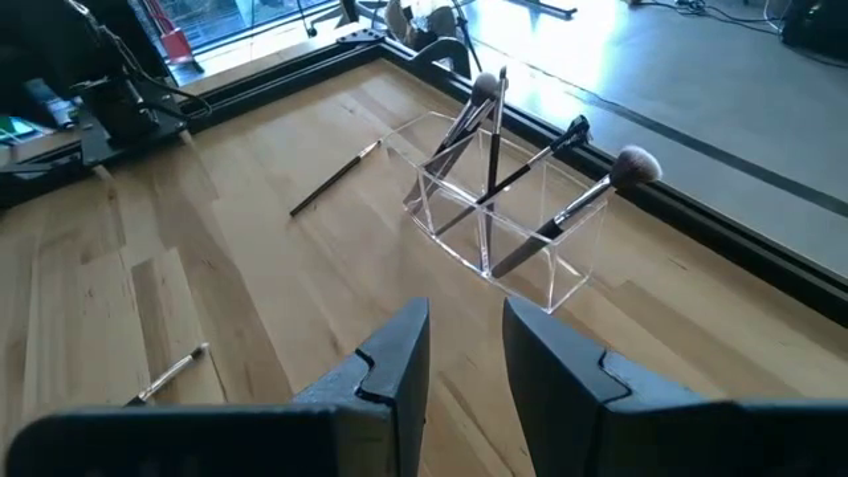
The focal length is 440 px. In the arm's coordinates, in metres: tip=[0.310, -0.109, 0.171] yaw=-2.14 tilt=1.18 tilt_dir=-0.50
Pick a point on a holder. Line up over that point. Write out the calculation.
Holder: pixel (411, 146)
Going straight down, the gripper lands: below the image
Error right in the image ≈ -0.066 m
Error up in the image ≈ 0.367 m
Image right, in the arm's axes = (cos(yaw), sin(yaw)) = (cos(-2.14), sin(-2.14)) = (-0.539, -0.842)
Image up, in the arm's axes = (-sin(yaw), cos(yaw)) = (0.842, -0.539)
Move = error right * image right + error up * image up = -0.066 * (-0.539, -0.842) + 0.367 * (0.842, -0.539) = (0.345, -0.142) m
Goal = tip + move = (0.310, -0.109) + (0.345, -0.142) = (0.655, -0.251) m
Length of the move = sqrt(0.345^2 + (-0.142)^2) = 0.373 m
Already lined up (within 0.02 m)? 0.373 >= 0.02, so no
